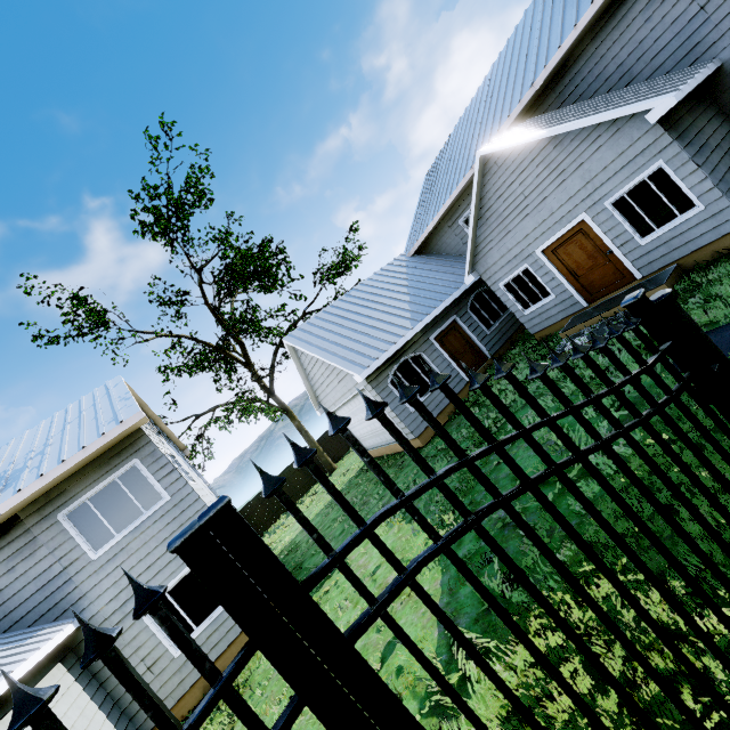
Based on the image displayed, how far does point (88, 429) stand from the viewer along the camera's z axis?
9.91m

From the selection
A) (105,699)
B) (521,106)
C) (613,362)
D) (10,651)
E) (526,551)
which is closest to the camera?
(613,362)

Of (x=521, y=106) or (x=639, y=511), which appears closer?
(x=639, y=511)

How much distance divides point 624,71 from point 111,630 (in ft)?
46.4

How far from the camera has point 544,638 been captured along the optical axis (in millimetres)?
3848

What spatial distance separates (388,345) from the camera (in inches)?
509

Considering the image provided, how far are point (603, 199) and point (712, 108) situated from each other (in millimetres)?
3056

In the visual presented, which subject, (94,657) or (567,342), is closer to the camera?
(94,657)

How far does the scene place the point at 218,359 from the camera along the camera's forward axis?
23438mm

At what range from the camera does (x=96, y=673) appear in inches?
318

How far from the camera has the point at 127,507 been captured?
9219 millimetres

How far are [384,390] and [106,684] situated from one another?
33.0ft

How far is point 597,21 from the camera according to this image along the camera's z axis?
9320 mm

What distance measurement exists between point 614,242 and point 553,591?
8728 millimetres

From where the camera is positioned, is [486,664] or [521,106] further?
[521,106]

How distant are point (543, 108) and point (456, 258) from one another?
6.38m

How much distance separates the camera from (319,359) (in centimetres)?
1452

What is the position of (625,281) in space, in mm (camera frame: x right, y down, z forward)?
(6929, -2229, 9703)

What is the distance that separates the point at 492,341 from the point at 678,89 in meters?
9.05

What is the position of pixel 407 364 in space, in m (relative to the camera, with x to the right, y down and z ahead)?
(1.57, -0.02, 13.41)

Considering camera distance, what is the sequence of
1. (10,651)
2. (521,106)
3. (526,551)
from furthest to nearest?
(521,106) > (10,651) > (526,551)

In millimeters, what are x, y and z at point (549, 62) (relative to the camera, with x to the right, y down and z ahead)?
(5035, -8277, 9977)

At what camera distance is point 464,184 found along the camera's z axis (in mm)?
13828
